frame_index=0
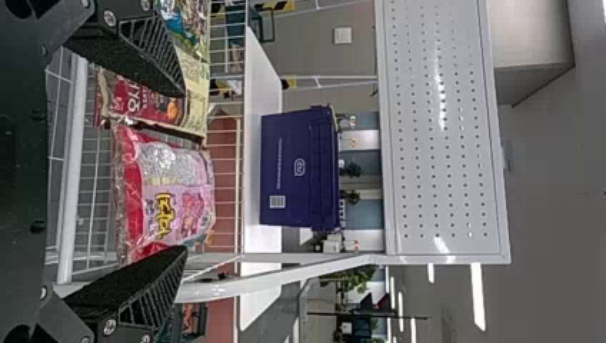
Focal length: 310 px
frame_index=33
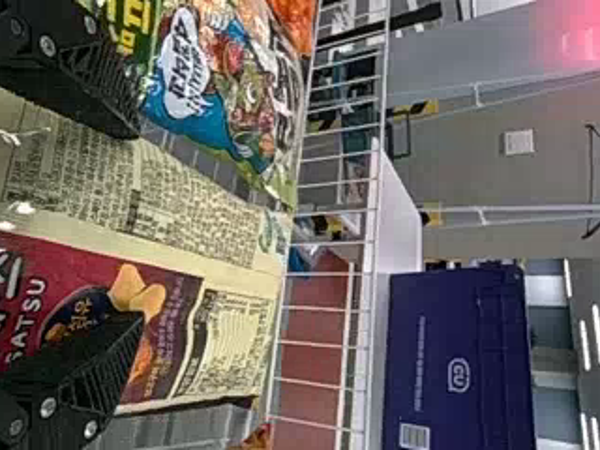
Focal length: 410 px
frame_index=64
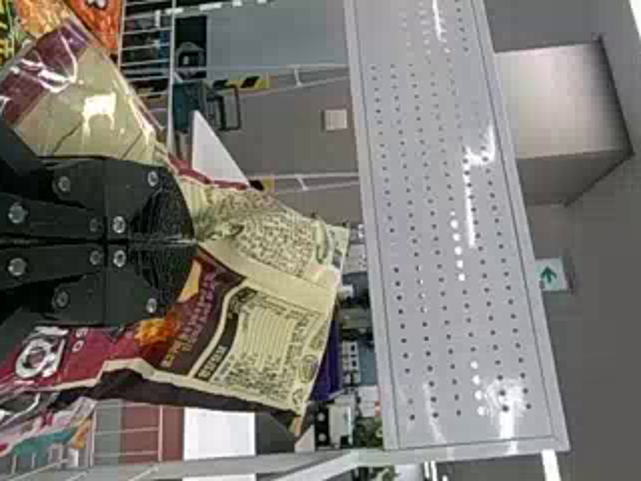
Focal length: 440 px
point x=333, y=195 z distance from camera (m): 2.67
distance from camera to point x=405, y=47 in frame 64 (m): 0.59
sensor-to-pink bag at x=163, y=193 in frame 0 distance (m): 0.39
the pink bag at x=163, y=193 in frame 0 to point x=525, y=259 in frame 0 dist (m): 3.15
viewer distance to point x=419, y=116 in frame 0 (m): 0.54
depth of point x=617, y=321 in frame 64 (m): 2.41
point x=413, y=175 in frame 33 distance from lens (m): 2.19
